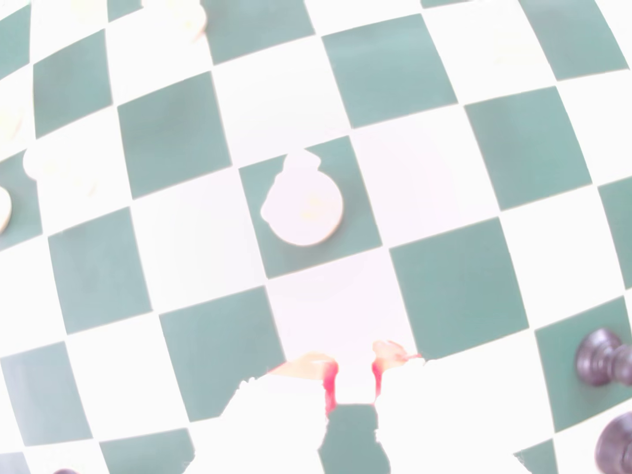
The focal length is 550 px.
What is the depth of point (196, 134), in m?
0.171
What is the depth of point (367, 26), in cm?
17.0
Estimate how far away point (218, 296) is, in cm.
16.4
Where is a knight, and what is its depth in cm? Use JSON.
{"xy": [303, 205], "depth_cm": 14.8}
